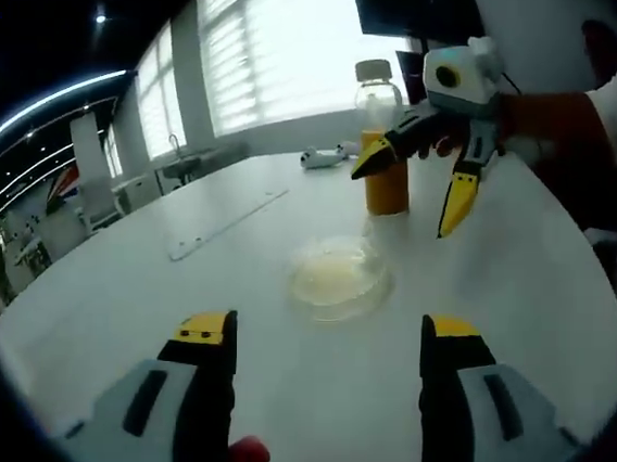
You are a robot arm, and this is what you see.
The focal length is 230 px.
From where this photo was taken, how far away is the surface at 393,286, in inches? It's about 8.5 in away.
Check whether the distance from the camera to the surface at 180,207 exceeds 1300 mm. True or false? false
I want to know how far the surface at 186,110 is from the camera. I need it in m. 1.976 m.
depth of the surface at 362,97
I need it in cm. Approximately 26.3 cm.
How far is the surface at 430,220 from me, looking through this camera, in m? The camera is 0.300 m from the surface at 430,220.
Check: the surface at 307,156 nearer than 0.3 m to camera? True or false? false
